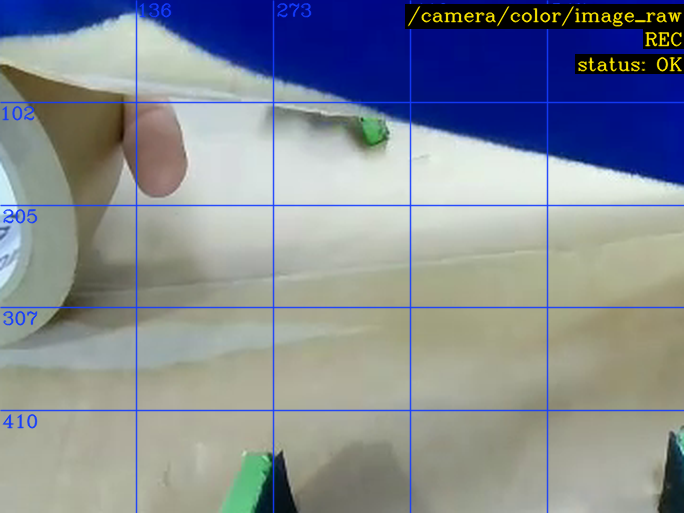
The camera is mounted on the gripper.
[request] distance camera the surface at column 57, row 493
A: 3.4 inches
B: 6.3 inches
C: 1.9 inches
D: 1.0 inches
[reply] B
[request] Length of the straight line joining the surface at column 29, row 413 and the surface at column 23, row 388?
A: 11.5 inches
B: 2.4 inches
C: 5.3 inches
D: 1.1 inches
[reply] D
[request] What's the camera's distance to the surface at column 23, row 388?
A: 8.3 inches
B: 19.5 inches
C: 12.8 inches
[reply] A
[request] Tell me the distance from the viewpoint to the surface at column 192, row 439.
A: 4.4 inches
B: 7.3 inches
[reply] B
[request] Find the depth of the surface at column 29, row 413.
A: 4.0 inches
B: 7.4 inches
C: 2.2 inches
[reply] B
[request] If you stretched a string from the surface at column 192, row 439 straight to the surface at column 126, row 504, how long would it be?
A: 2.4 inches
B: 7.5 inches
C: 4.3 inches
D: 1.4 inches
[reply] D
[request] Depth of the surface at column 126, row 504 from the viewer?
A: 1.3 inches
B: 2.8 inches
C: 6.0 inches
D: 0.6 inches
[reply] C
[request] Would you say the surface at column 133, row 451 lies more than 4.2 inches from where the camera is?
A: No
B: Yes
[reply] B
